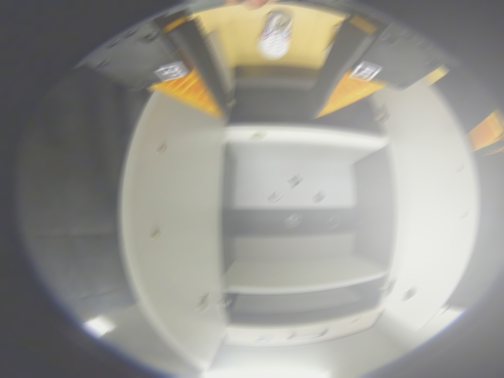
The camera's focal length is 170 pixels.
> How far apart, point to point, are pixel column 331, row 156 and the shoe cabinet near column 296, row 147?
~15.3 centimetres
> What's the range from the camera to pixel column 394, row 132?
~31.1 centimetres
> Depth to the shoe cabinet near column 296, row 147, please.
~47.6 centimetres
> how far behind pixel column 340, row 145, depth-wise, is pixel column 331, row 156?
~10.3 centimetres
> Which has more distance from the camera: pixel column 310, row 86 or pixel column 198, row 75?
Pixel column 310, row 86
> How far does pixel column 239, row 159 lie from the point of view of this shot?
~61.3 centimetres
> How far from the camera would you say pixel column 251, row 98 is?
~50.5 centimetres
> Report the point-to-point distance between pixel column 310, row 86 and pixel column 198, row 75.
~47.9 centimetres
